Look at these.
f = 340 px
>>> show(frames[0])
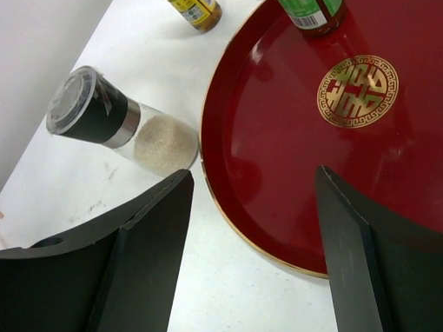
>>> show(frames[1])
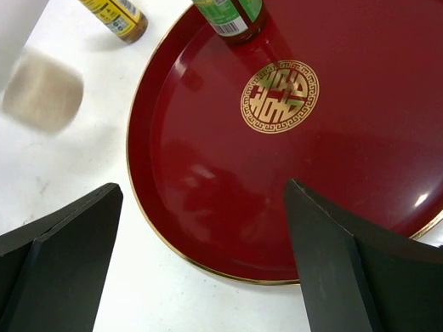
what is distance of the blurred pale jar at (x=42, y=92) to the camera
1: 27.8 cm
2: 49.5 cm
1
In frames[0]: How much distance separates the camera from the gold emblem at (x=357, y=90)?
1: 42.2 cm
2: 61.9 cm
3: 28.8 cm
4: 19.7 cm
3
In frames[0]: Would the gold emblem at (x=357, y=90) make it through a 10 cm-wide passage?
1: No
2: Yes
2
